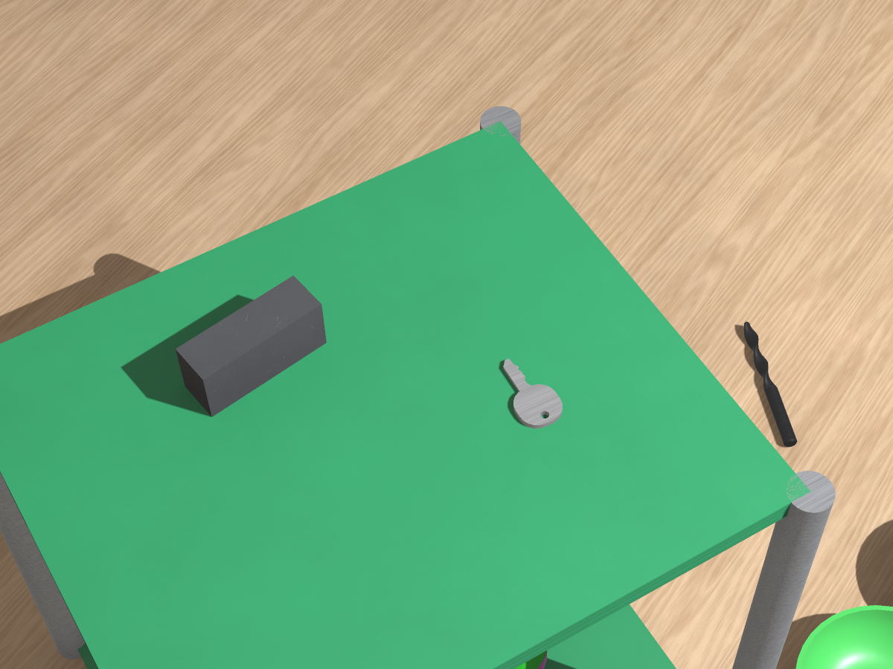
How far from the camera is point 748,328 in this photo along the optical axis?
1.148 meters

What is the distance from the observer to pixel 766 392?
1117 millimetres

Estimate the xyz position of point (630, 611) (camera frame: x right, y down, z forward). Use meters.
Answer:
(0.114, 0.172, 1.016)

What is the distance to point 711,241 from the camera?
1.204m

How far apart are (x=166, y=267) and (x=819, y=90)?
52.9 centimetres

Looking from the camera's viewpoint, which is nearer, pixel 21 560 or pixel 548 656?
pixel 21 560

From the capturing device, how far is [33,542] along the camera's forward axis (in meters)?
0.900

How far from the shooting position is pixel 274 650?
2.261 feet

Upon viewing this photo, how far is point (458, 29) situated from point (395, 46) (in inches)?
2.14

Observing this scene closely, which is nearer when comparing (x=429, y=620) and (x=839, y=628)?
(x=429, y=620)

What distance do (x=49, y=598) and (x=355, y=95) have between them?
1.684ft

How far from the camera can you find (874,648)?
1003mm

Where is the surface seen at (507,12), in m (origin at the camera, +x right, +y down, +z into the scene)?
(0.050, -0.266, 1.351)

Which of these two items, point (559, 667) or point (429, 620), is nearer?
point (429, 620)

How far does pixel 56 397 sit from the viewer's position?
767 millimetres

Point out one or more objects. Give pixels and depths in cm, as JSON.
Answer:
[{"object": "key", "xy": [533, 400], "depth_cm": 75.8}]

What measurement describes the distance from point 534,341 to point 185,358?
0.542 feet

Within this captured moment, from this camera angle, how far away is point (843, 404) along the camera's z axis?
1.118 m
